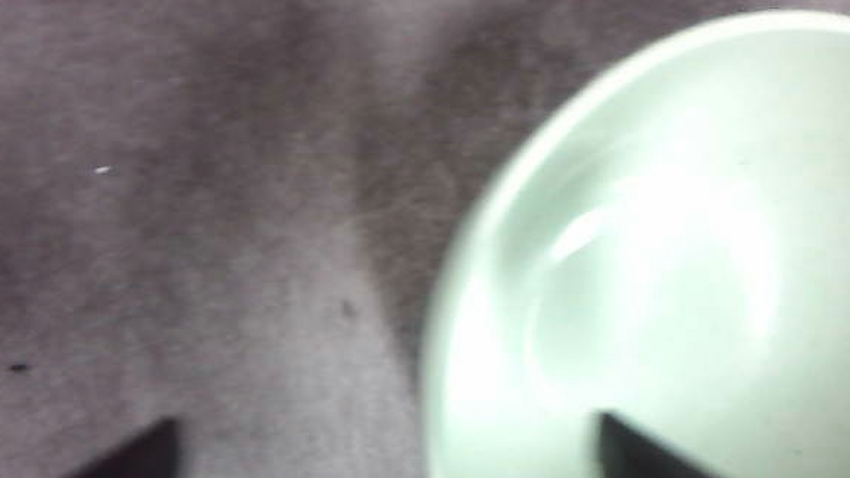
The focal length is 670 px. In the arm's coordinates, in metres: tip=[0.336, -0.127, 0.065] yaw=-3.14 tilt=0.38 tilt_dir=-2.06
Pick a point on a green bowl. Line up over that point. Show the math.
Green bowl: at (674, 314)
Where the gripper would land: (362, 386)
Offset right in the image ~ 0.080 m
Offset up in the image ~ 0.017 m
Image right, in the arm's axes = (cos(yaw), sin(yaw)) = (cos(-3.14), sin(-3.14)) = (-1.000, -0.002)
Image up, in the arm's axes = (-sin(yaw), cos(yaw)) = (0.002, -1.000)
Move = offset right * image right + offset up * image up = 0.080 * (-1.000, -0.002) + 0.017 * (0.002, -1.000) = (-0.080, -0.017) m
New position = tip + move = (0.336, -0.127) + (-0.080, -0.017) = (0.256, -0.144) m
Distance to move = sqrt((-0.080)**2 + (-0.017)**2) = 0.082 m
Lined up to begin with (within 0.02 m)? 0.082 >= 0.02, so no
